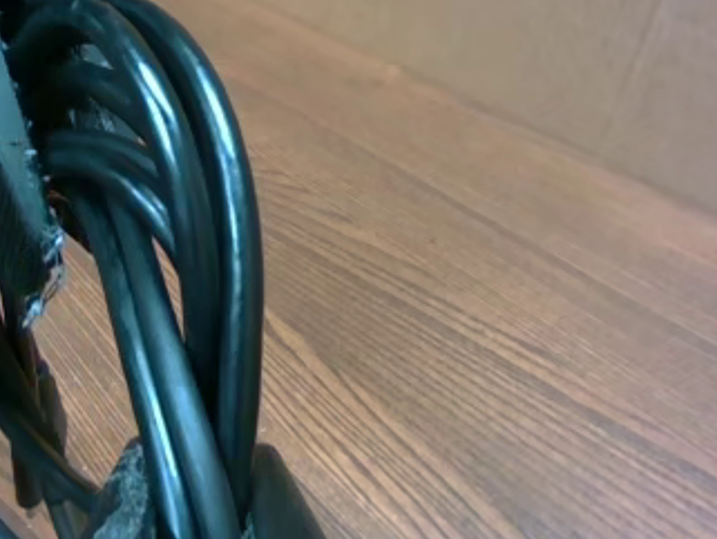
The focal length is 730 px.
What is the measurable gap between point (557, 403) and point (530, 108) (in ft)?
1.192

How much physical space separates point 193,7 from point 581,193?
54.6 centimetres

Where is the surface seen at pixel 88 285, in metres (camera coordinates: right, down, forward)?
(-0.190, 0.012, 0.489)

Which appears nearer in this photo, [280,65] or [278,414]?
[278,414]

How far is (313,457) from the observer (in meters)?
0.415

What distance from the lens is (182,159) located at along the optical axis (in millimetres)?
85

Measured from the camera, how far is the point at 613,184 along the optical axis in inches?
26.88

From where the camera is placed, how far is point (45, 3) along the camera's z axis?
10.2 centimetres

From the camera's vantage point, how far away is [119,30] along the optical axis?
0.091 m

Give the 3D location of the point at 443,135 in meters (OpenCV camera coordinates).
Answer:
(0.079, -0.130, 0.716)

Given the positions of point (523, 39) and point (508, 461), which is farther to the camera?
point (523, 39)

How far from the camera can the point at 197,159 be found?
8.6 centimetres

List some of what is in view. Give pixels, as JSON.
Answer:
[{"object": "bunched cables", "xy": [186, 197]}]

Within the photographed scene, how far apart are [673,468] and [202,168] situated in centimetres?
42.8

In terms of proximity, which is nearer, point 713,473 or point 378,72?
point 713,473

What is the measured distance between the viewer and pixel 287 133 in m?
0.681

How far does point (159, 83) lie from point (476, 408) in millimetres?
398

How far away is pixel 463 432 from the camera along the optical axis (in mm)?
445
